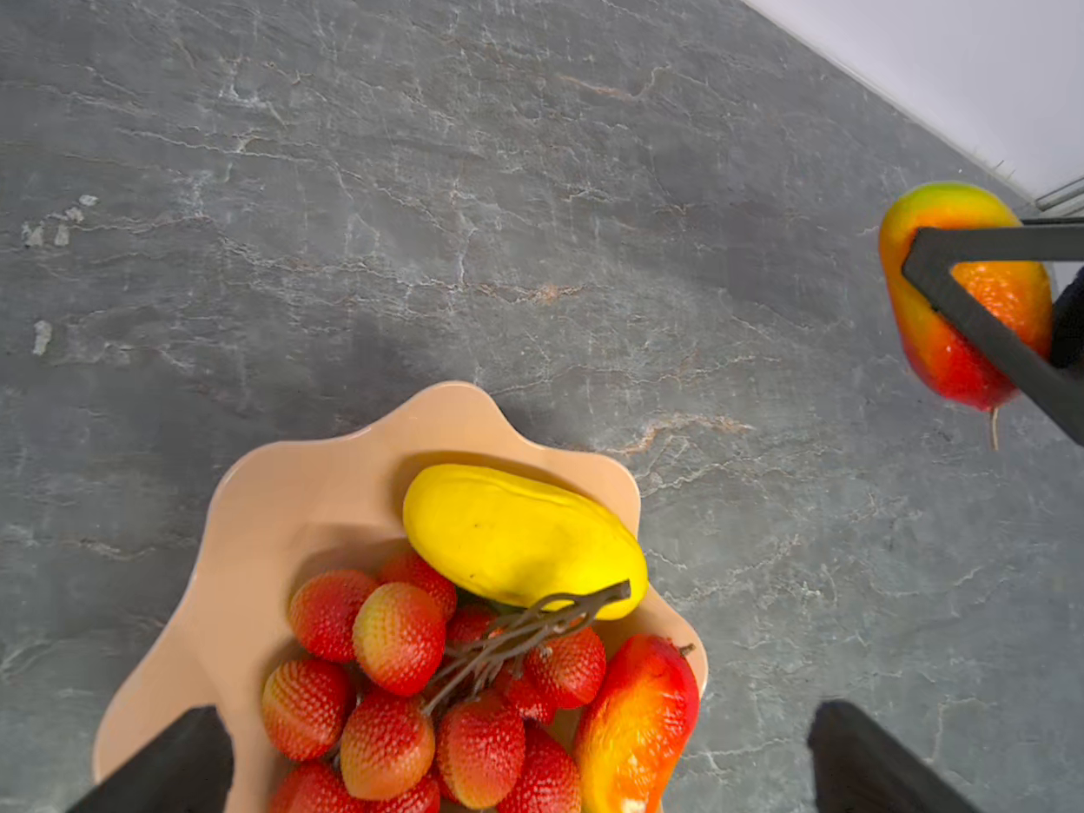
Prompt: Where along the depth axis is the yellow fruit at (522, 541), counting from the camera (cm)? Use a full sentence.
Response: The yellow fruit at (522, 541) sits 25.9 centimetres from the camera.

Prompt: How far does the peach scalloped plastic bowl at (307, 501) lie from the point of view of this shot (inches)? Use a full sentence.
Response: In this image, the depth of the peach scalloped plastic bowl at (307, 501) is roughly 10.3 inches.

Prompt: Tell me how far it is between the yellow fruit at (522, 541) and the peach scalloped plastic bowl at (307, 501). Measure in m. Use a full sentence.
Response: The distance separating the yellow fruit at (522, 541) and the peach scalloped plastic bowl at (307, 501) is roughly 0.097 metres.

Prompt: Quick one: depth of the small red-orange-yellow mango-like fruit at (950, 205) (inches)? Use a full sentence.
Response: Looking through the camera, the small red-orange-yellow mango-like fruit at (950, 205) is about 8.3 inches away.

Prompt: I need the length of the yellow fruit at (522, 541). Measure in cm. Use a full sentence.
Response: The longest visible dimension of the yellow fruit at (522, 541) is 11.9 centimetres.

